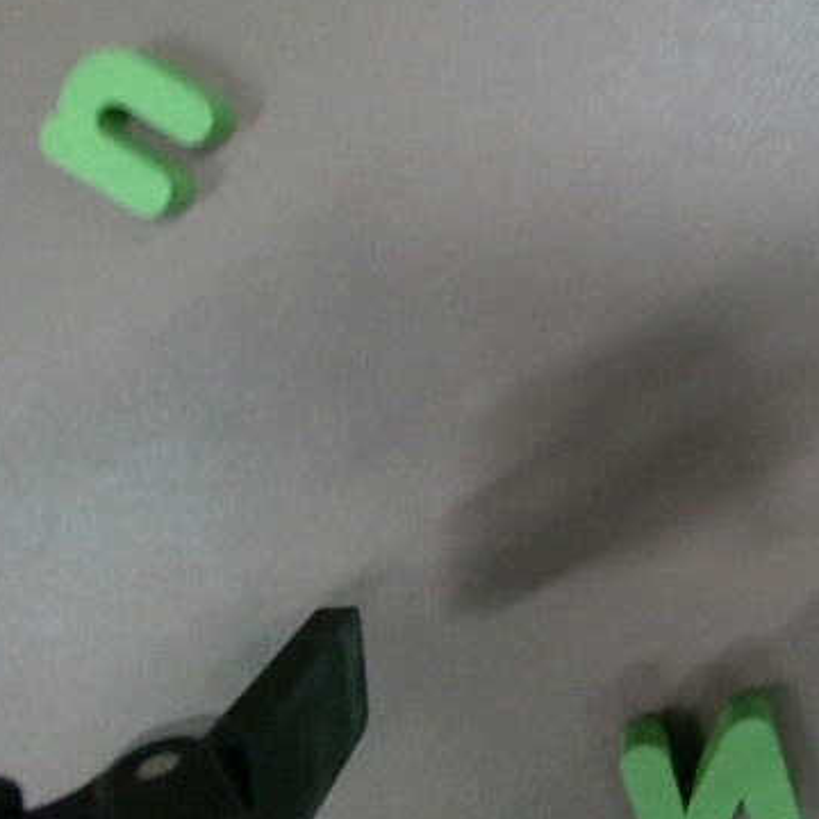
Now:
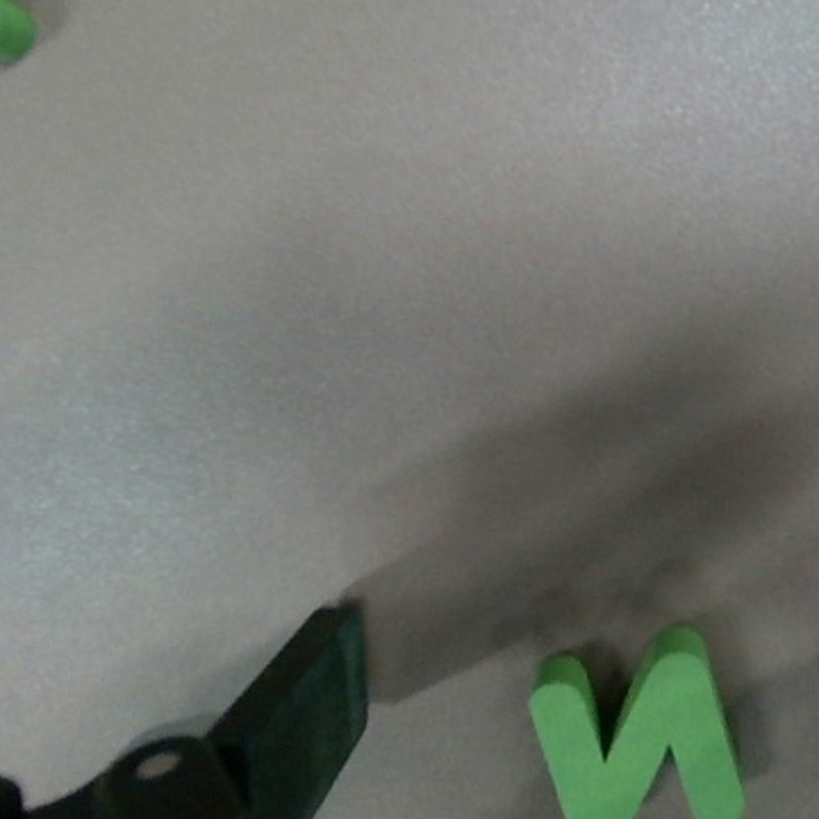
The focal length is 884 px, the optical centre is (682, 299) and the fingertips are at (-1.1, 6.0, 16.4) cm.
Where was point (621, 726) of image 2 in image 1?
[699, 782]
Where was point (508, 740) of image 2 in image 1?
[599, 794]
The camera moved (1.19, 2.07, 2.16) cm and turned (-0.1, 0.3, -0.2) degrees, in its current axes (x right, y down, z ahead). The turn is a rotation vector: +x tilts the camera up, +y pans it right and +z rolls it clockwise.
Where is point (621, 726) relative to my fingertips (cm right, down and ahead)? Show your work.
Match in image 1: (699, 782)
Lens distortion: small
With the camera's turn undone = (699, 782) rotated by (0.1, -0.3, 0.2) degrees = (693, 780)
Parallax in x = 693 - 621 = 72 px
Pixels from centre = 693 - 682 = 11 px
Depth = (focal length * move right - pixels from centre * move ahead) / parallax = (884 * 1.19 - 11 * 2.16) / 72 = (1051.96 - 23.76) / 72 = 1028.2 / 72 = 14.3 cm
Right of the camera = (x - centre x) * depth / focal length = (621 - 682) * 14.3 / 884 = -1.0 cm
Down from the camera = (y - centre y) * depth / focal length = (726 - 299) * 14.3 / 884 = 6.9 cm
Offset = (right, down, depth) - fingertips = (-1.0, 6.9, 14.3) - (-1.1, 6.0, 16.4) = (0.1, 0.9, -2.1) cm
Between the fingers? yes
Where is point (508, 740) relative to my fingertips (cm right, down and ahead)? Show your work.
Match in image 1: (599, 794)
Lens distortion: small
With the camera's turn undone = (599, 794) rotated by (0.1, -0.3, 0.2) degrees = (593, 792)
Parallax in x = 593 - 508 = 85 px
Pixels from centre = 593 - 682 = -89 px
Depth = (focal length * move right - pixels from centre * move ahead) / parallax = (884 * 1.19 - (-89) * 2.16) / 85 = (1051.96 - (-192.24)) / 85 = 1244.2 / 85 = 14.6 cm
Right of the camera = (x - centre x) * depth / focal length = (508 - 682) * 14.6 / 884 = -2.9 cm
Down from the camera = (y - centre y) * depth / focal length = (740 - 299) * 14.6 / 884 = 7.3 cm
Offset = (right, down, depth) - fingertips = (-2.9, 7.3, 14.6) - (-1.1, 6.0, 16.4) = (-1.8, 1.3, -1.8) cm
Between the fingers? maybe
